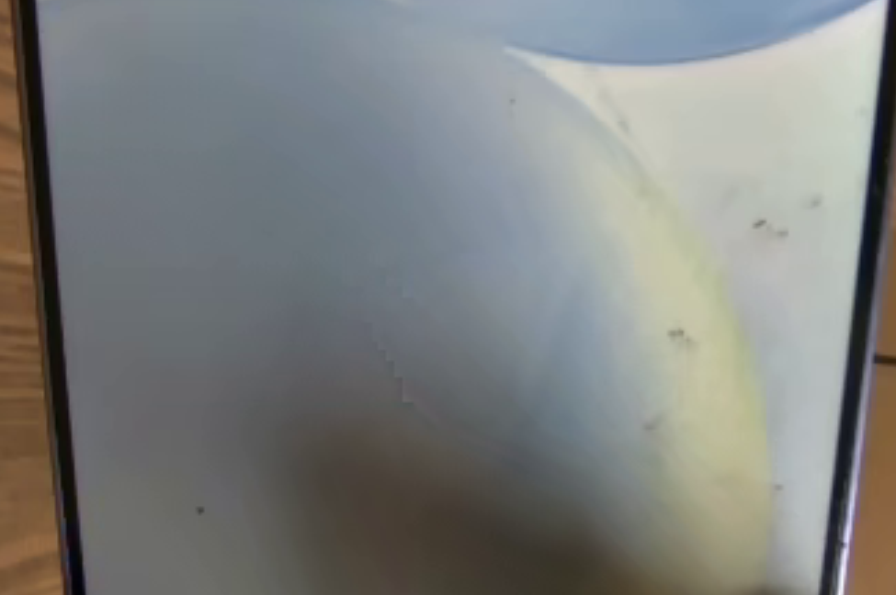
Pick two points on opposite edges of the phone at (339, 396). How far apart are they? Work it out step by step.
True size ≈ 7.5 cm
Edges: (51, 396), (864, 396)
Apparent size = 864 - 51 = 813 px
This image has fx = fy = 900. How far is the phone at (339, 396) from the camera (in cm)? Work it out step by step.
Depth = focal length * true size / apparent size = 900 * 7.5 / 813 = 8.3 cm
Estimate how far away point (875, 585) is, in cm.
74.9
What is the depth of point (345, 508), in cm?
8.5
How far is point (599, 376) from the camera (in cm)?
8.2
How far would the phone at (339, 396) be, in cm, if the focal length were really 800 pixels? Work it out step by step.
Depth = focal length * true size / apparent size = 800 * 7.5 / 813 = 7.4 cm
